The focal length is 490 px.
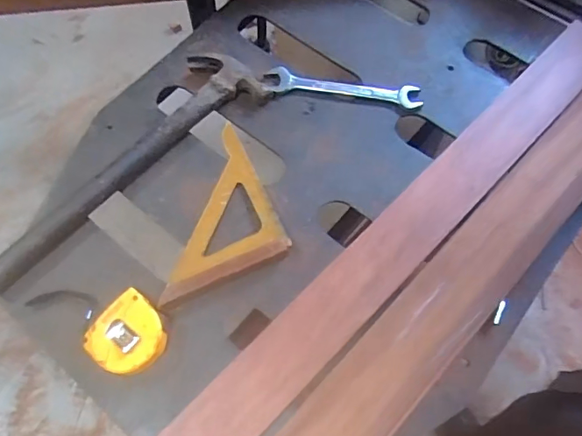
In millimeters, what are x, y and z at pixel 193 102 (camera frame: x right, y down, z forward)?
(-112, -132, 558)

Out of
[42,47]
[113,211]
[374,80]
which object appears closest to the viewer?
[113,211]

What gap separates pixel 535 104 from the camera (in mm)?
536

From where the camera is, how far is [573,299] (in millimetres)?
1286

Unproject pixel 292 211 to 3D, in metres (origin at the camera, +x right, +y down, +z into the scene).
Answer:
(0.001, -0.007, 0.521)

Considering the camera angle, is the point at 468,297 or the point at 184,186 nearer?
the point at 468,297

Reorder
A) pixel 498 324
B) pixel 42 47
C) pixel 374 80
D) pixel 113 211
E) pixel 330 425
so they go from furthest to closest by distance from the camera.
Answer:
pixel 42 47 → pixel 374 80 → pixel 113 211 → pixel 498 324 → pixel 330 425

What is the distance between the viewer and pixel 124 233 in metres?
0.519

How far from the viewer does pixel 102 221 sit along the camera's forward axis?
20.60 inches

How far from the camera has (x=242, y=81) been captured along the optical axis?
1.869 ft

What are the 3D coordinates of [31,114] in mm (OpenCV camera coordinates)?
(-844, -337, 1584)

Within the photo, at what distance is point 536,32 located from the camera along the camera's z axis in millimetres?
631

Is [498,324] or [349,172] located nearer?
[498,324]

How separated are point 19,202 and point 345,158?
122.5 cm

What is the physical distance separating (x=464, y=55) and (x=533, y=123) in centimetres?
13.8

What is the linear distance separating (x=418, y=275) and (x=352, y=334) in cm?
8.4

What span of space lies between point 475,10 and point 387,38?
13.3cm

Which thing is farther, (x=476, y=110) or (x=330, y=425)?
(x=476, y=110)

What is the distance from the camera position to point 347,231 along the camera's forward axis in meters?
0.519

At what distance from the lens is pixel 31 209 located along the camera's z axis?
143.2 cm

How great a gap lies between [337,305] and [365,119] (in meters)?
0.240

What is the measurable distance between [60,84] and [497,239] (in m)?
1.553

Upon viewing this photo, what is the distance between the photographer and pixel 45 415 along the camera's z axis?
3.971ft
